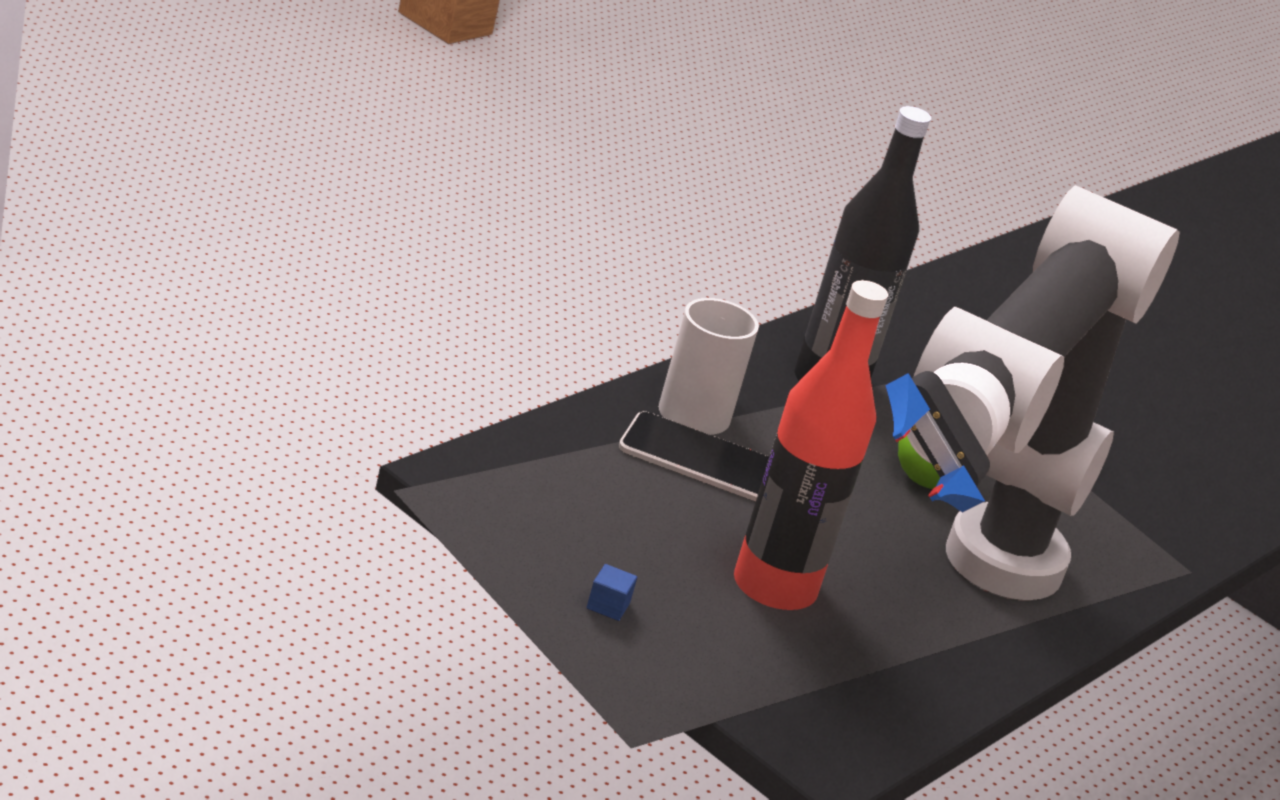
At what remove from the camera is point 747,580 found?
2.116 metres

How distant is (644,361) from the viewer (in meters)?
3.635

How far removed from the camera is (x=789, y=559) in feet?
6.845

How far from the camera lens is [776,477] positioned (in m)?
2.063

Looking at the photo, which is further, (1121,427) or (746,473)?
(1121,427)

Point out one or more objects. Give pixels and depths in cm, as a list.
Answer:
- cube (611,592): 203.5 cm
- mug (708,365): 228.3 cm

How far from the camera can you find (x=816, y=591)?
2125 millimetres

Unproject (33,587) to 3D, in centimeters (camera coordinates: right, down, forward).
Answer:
(-71.2, 22.0, 287.7)

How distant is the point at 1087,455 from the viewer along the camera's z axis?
2.135 meters

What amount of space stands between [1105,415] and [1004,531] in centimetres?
38.4

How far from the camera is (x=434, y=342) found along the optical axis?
354.4 cm

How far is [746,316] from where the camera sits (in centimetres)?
231.8

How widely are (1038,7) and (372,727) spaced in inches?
117.43

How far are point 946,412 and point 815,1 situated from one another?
131.26 inches

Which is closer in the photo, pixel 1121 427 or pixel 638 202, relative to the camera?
pixel 1121 427

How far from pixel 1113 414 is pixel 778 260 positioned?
1507 mm

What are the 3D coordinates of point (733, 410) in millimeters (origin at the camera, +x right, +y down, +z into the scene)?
(89, 10, 2337)

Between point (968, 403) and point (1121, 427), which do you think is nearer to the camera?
point (968, 403)
